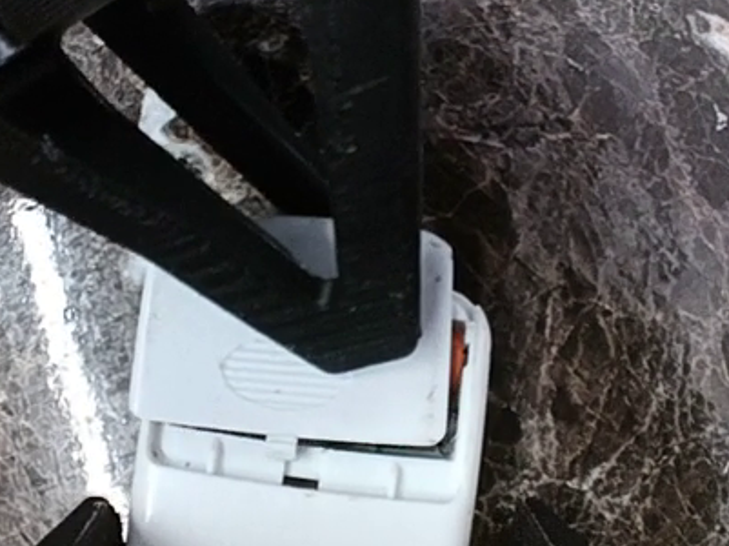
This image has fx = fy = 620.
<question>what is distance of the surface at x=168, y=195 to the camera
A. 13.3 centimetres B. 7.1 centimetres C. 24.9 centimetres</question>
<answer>B. 7.1 centimetres</answer>
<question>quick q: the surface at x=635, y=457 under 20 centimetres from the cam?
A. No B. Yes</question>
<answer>B. Yes</answer>
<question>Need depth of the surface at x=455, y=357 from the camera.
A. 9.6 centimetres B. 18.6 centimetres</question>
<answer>A. 9.6 centimetres</answer>
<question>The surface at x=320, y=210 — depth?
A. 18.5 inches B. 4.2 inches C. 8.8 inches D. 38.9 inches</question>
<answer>B. 4.2 inches</answer>
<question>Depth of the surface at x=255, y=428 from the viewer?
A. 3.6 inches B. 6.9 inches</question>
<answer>A. 3.6 inches</answer>
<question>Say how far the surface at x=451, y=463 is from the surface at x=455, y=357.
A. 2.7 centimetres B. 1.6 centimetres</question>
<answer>B. 1.6 centimetres</answer>
